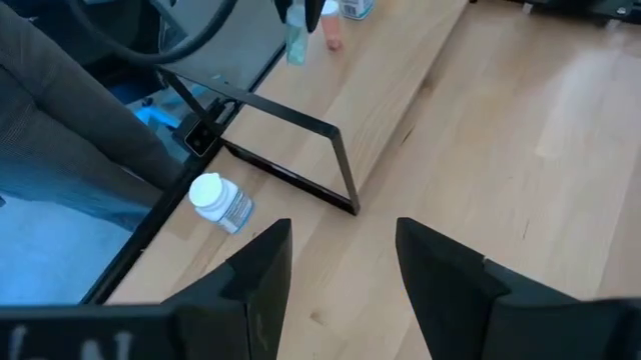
<question>Which way, left or right, should you tell someone standing in front of the camera and facing it to turn so the white cap at x=205, y=189 is straight ahead?</question>
<answer>right</answer>
<question>To bring the small white-capped bottle at x=223, y=204 into the middle of the view after focusing on the orange-pink bottle at x=331, y=15, should I tell the operator to pan right or left?</question>
<answer>left</answer>
<question>To widen the gap between the small white-capped bottle at x=223, y=204 and the orange-pink bottle at x=331, y=15 by moving only the orange-pink bottle at x=331, y=15, should it be shoved left or right in the image?</question>
<answer>right</answer>
<question>Sweeping your gaze down the frame from its upper edge, which would you notice first, the orange-pink bottle at x=331, y=15 or the small white-capped bottle at x=223, y=204?</question>
<answer>the orange-pink bottle</answer>
